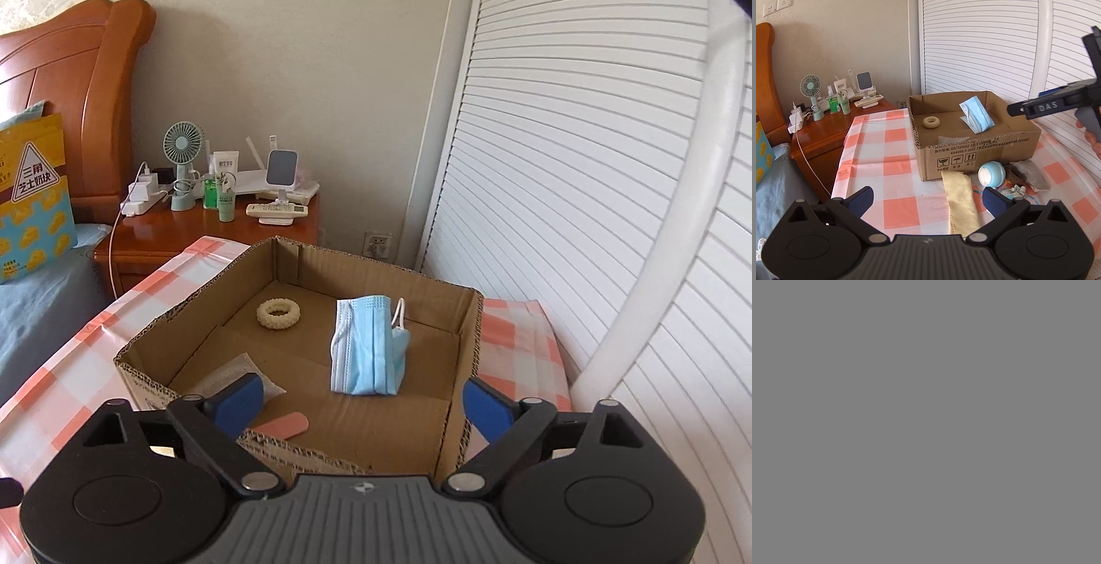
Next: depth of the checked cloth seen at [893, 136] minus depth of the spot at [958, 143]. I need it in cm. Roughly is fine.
16

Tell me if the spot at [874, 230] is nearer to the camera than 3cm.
No.

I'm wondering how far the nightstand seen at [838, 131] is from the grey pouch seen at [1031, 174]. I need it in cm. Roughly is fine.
61

